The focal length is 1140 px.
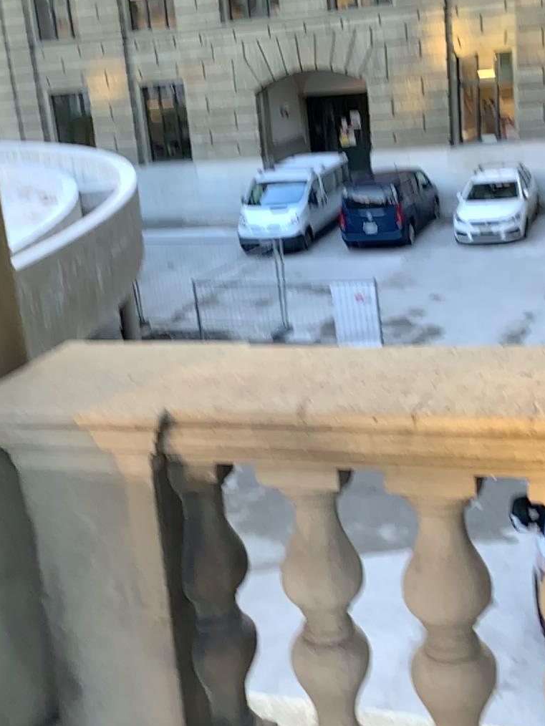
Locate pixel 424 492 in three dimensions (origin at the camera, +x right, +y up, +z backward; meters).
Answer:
(0.24, -0.20, -1.80)

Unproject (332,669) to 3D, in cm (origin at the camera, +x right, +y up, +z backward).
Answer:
(11, -54, -201)

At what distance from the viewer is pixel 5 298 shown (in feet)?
7.06

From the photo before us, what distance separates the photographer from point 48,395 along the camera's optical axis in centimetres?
196

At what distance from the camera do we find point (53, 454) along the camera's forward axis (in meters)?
1.96

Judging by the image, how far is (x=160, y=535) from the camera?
198 centimetres

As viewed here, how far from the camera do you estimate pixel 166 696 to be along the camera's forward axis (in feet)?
6.79

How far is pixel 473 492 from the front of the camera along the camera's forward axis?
1834 millimetres

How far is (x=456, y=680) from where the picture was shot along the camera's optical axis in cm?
191

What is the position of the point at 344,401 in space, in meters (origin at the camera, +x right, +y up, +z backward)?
(0.11, -0.06, -1.79)

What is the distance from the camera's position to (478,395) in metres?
1.71

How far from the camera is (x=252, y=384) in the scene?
1.84m
